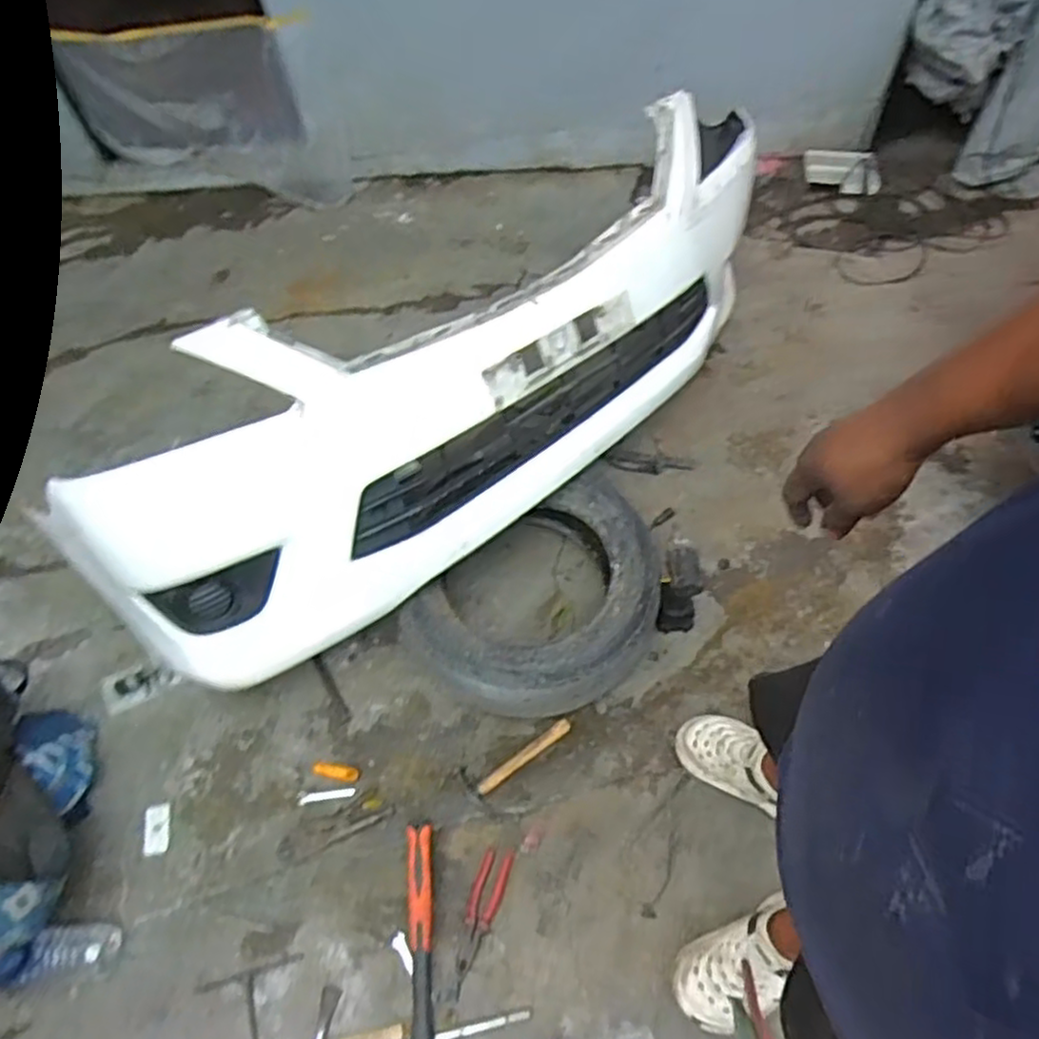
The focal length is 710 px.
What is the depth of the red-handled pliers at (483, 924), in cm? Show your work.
Edges: (509, 849), (454, 999)
Actual size parallel to the image plane ~ 27.5 cm
Size in the image = sqrt((509 - 454)**2 + (999 - 849)**2) = 160 px
Distance from the camera = focal length * actual size / size in the image = 710 * 27.5 / 160 = 122.0 cm
